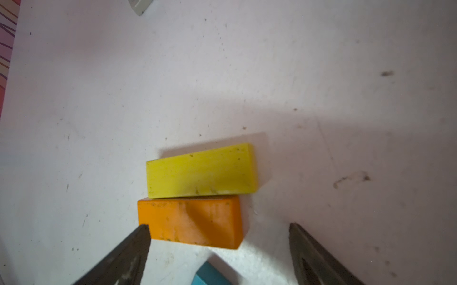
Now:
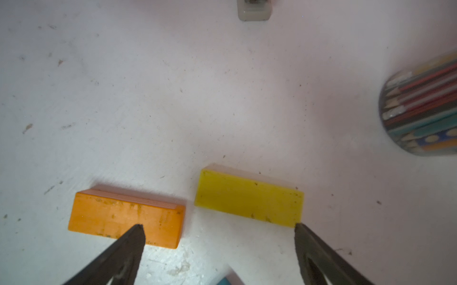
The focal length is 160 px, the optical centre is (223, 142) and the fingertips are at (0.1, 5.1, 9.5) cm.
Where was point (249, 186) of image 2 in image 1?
[186, 160]
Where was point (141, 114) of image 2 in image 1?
[108, 142]
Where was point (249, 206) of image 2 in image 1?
[192, 182]
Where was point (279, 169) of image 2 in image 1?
[217, 119]
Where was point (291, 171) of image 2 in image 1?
[231, 113]
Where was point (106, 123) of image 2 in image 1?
[94, 161]
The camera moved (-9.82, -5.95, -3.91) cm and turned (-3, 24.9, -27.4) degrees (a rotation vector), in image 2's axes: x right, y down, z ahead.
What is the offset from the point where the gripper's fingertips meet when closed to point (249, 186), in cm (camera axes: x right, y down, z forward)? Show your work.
Match in image 1: (186, 160)
Lens distortion: small
Without the rotation = (186, 160) rotated by (3, -24.9, 27.4) degrees = (98, 112)
Disparity in x = 98 − 249 = -151 px
Pixels from centre = 98 − 223 = -125 px
Depth = (focal length × move right − pixels from centre × move ahead) ÷ disparity = (160 × (-9.82) − (-125) × (-3.91)) ÷ (-151) = (-1571.2 − 488.75) ÷ (-151) = -2059.95 ÷ (-151) = 13.6 cm
Right of the camera ≈ 2.2 cm
Down from the camera ≈ 3.5 cm
Offset = (right, down, depth) − fingertips = (2.2, 3.5, 13.6) − (0.1, 5.1, 9.5) = (2.1, -1.6, 4.1) cm
Between the fingers? no
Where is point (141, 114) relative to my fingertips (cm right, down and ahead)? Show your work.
Match in image 1: (108, 142)
Lens distortion: small
Without the rotation = (108, 142) rotated by (3, -24.9, 27.4) degrees = (-31, 21)
Disparity in x = -31 − 141 = -172 px
Pixels from centre = -31 − 223 = -254 px
Depth = (focal length × move right − pixels from centre × move ahead) ÷ disparity = (160 × (-9.82) − (-254) × (-3.91)) ÷ (-172) = (-1571.2 − 993.14) ÷ (-172) = -2564.34 ÷ (-172) = 14.9 cm
Right of the camera ≈ -7.6 cm
Down from the camera ≈ -2.4 cm
Offset = (right, down, depth) − fingertips = (-7.6, -2.4, 14.9) − (0.1, 5.1, 9.5) = (-7.7, -7.5, 5.4) cm
Between the fingers? no
